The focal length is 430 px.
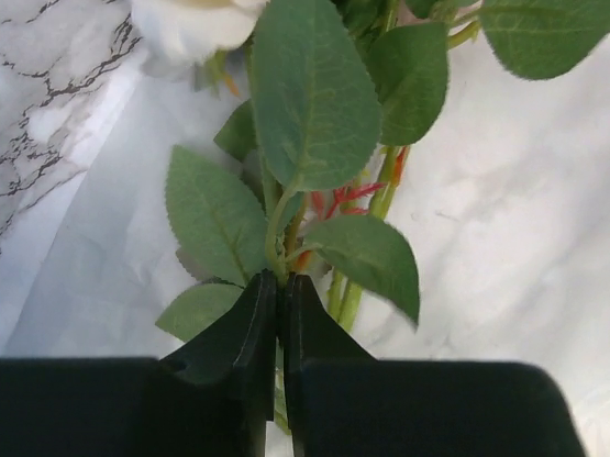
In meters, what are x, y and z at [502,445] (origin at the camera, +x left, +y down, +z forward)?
(-0.014, 0.015, 0.029)

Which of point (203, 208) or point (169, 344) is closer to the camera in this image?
point (203, 208)

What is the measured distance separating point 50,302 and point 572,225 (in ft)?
0.702

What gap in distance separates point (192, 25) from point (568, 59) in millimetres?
106

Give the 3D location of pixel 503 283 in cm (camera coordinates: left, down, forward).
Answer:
(-8.6, 2.4, 18.6)

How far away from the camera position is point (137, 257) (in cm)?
15.9

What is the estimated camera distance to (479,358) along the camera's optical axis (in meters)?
0.192

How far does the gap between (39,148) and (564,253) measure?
8.39 inches

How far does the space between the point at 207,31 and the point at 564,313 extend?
0.188 metres

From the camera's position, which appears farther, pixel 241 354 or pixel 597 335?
pixel 597 335

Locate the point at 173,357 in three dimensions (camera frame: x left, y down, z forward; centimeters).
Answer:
(2.3, 2.3, 7.6)

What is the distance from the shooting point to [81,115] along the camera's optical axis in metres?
0.147

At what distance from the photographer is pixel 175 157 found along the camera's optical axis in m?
0.147

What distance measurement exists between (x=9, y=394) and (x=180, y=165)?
0.122m

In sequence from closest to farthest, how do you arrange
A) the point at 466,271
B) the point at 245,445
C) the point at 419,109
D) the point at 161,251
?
the point at 245,445
the point at 419,109
the point at 161,251
the point at 466,271

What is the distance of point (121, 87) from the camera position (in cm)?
14.7

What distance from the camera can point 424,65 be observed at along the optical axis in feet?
0.401

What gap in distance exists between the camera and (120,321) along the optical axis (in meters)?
0.162

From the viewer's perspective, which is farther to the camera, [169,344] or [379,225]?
[169,344]

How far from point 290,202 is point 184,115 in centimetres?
5.9

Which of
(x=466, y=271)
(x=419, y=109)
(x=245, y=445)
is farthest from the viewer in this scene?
(x=466, y=271)

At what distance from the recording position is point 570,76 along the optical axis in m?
0.171

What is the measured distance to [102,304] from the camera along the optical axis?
6.31 inches
